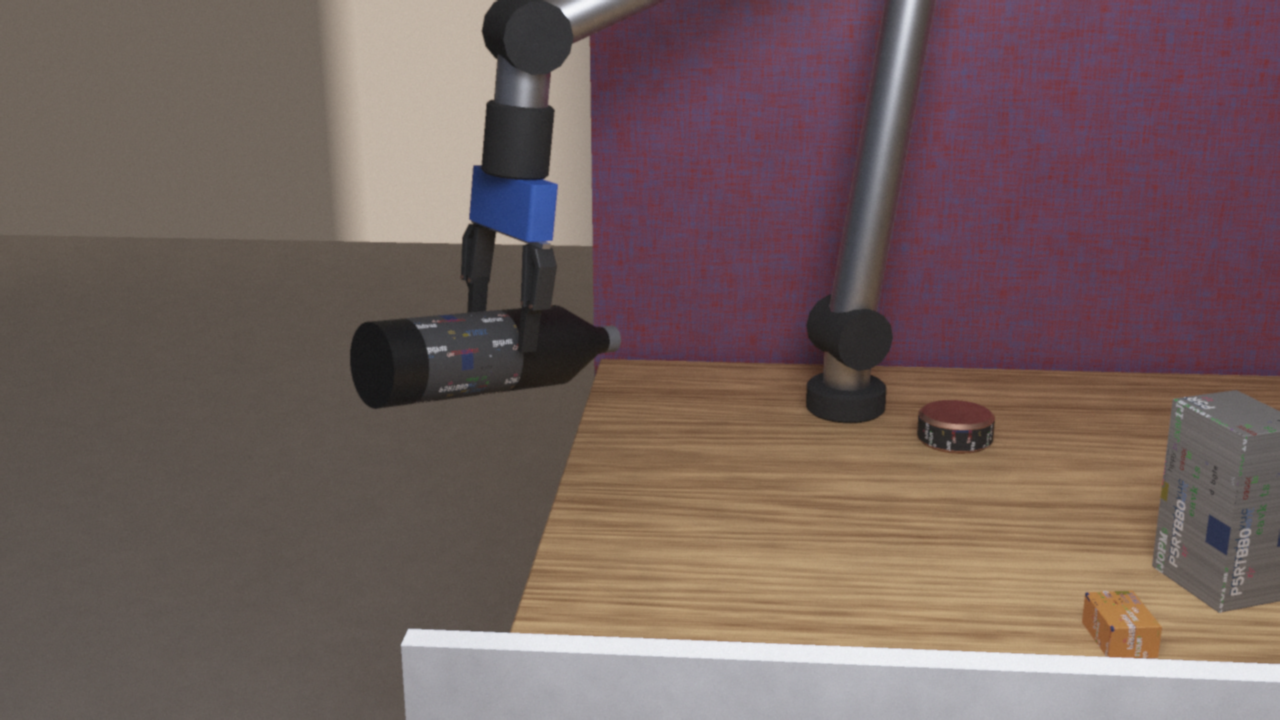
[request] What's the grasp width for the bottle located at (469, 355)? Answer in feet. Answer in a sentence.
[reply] I'd put it at 0.3ft.
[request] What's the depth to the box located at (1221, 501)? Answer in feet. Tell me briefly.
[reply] Around 4.2ft.
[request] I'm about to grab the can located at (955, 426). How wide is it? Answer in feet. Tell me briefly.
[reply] Around 0.3ft across.
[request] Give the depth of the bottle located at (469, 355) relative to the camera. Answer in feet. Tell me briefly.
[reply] Estimated at 4.9ft.
